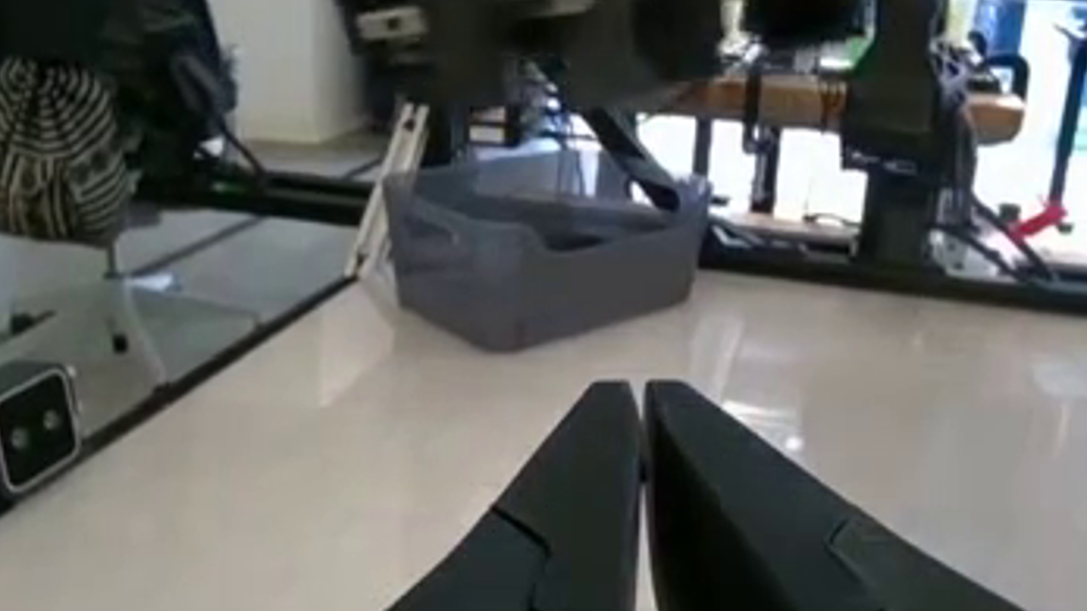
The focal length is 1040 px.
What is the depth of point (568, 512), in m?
0.075
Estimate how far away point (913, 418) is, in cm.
54.7
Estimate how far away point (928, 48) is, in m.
0.662
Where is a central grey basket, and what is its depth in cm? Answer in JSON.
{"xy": [540, 258], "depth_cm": 61.3}
